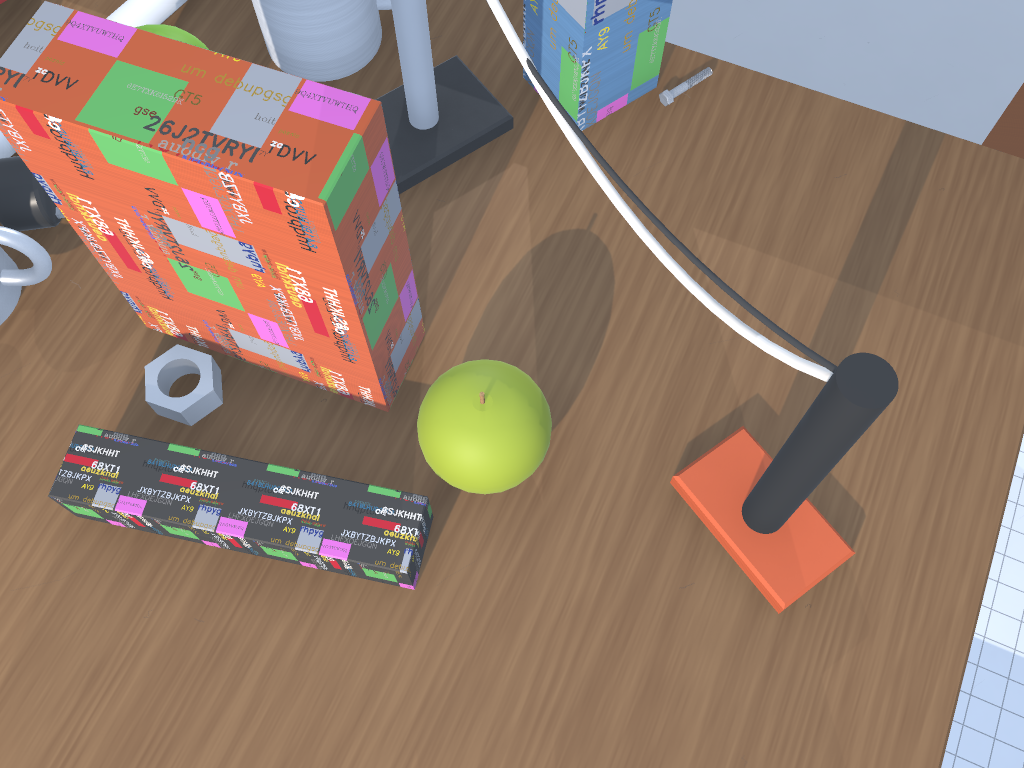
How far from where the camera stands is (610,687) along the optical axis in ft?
1.659

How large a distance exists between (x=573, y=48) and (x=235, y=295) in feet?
0.846

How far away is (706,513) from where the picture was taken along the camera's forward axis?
53.0 cm

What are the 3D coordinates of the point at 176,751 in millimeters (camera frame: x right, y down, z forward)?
(-171, 187, 494)

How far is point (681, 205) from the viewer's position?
63.0 centimetres

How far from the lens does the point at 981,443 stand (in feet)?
1.840

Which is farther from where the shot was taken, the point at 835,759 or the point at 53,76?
the point at 835,759

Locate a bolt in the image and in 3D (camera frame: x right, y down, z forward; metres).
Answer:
(684, 86), at (0.118, -0.203, 0.662)

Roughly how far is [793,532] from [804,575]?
24 mm

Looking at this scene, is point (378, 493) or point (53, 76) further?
point (378, 493)

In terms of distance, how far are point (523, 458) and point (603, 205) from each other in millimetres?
207

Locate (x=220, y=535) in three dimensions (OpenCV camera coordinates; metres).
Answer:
(-0.153, 0.079, 0.507)

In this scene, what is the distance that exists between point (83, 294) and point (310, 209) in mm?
288

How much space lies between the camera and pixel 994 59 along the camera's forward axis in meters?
1.005

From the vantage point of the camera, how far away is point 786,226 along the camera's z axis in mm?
623

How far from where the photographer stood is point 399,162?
62.8cm

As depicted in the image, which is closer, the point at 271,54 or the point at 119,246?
the point at 119,246

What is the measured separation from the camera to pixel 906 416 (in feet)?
1.864
